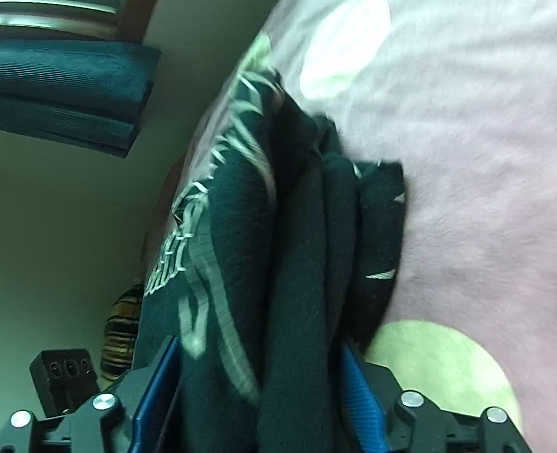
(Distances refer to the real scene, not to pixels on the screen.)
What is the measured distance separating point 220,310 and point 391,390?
58mm

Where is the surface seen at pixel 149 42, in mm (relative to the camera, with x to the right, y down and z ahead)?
(-287, -438, 582)

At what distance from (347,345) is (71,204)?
55.72 inches

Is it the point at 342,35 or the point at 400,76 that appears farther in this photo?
the point at 342,35

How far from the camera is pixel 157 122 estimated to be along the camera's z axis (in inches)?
31.26

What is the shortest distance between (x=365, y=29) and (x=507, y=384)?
231mm

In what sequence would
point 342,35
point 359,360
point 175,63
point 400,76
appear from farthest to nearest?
point 175,63
point 342,35
point 400,76
point 359,360

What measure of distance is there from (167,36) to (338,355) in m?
0.727

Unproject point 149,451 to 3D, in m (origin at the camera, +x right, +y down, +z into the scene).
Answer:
(-0.033, 0.057, 0.058)

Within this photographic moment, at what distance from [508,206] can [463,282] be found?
3.4 centimetres

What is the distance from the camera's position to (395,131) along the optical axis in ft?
0.502

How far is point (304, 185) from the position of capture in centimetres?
12.4

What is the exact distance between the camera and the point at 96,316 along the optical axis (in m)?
1.041

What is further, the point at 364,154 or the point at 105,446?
the point at 364,154

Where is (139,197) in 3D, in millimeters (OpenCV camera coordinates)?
(-531, -119, 1099)

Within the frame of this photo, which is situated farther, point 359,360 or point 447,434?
point 359,360

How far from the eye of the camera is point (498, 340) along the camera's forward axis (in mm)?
81

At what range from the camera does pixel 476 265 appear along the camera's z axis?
0.098 m

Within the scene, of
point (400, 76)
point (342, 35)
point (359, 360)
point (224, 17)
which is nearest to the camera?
point (359, 360)

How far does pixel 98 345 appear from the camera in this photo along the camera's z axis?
3.292 feet

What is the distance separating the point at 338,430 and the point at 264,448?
2.5 centimetres

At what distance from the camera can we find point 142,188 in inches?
41.29

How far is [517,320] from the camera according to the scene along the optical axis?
0.077m
